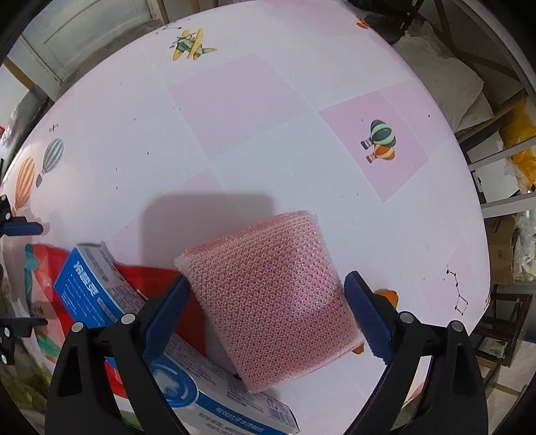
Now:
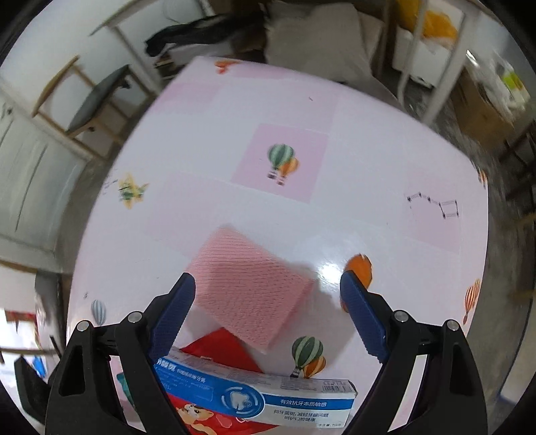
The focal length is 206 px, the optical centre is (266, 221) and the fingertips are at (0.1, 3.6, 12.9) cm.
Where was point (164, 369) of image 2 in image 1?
[80, 283]
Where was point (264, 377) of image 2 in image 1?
[208, 367]
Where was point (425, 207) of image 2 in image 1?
[450, 288]
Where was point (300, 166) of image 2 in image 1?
[393, 160]
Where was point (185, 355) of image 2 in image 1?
[118, 278]
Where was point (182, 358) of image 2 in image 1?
[111, 283]
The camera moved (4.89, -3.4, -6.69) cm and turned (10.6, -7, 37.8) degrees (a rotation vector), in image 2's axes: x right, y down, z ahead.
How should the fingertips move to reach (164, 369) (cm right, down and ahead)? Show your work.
Match in image 1: (80, 283)
Lens distortion: too large to triangulate
Depth: about 14.9 cm
Right of the camera: about -10.3 cm
Down from the camera: about 15.0 cm
From the fingertips = (right, down, depth) - fingertips = (-10.3, 15.0, 14.9) - (0.1, 3.6, 12.9) = (-10.4, 11.4, 2.0) cm
Between the fingers? no
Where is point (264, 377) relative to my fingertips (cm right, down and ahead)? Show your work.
Match in image 1: (208, 367)
Lens distortion: too large to triangulate
Depth: about 15.6 cm
Right of the camera: about -0.2 cm
Down from the camera: about 15.0 cm
From the fingertips = (right, down, depth) - fingertips = (-0.2, 15.0, 15.6) - (0.1, 3.6, 12.9) = (-0.3, 11.4, 2.7) cm
Between the fingers? no
